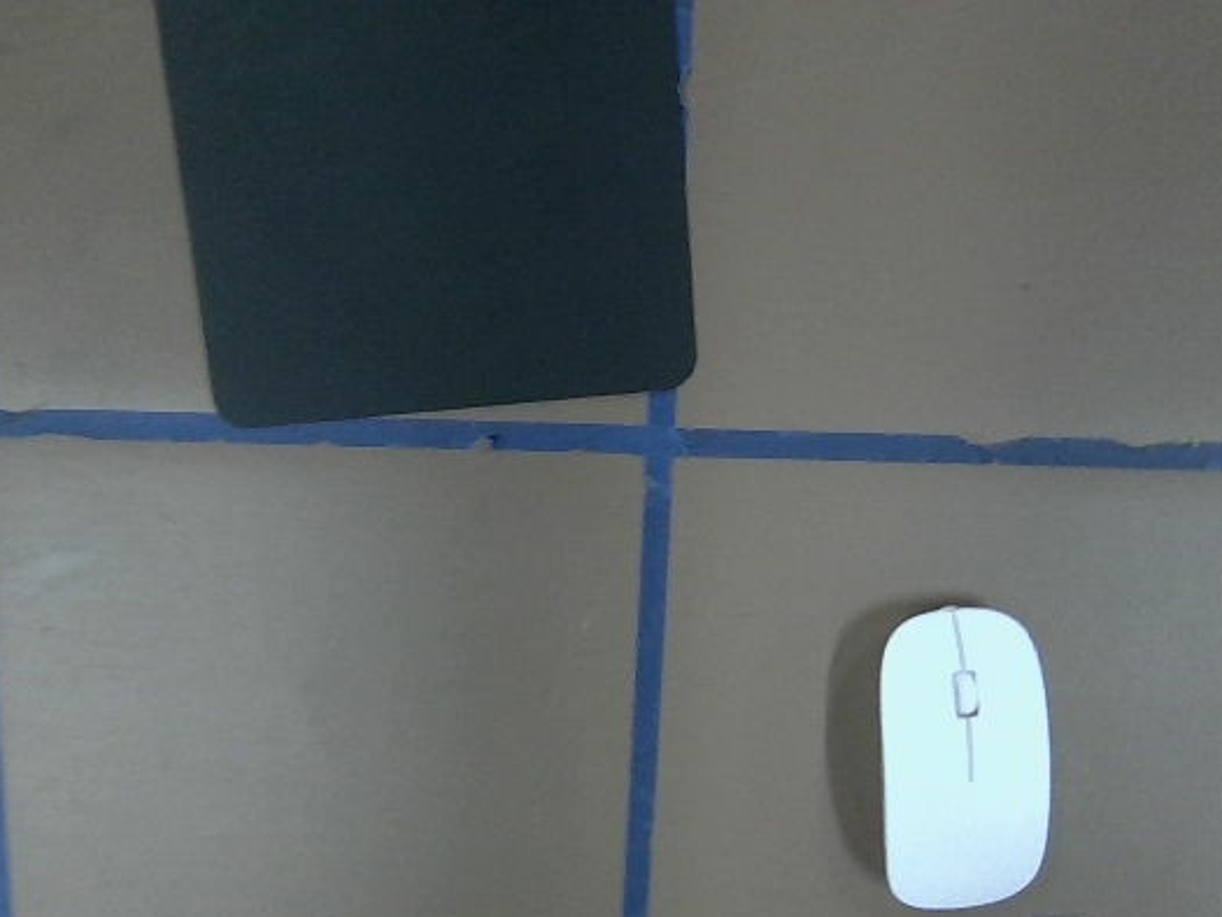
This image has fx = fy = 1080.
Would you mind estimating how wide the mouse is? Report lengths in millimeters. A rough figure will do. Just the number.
57
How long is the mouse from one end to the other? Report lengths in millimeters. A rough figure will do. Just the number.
108
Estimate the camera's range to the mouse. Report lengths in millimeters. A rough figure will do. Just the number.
368
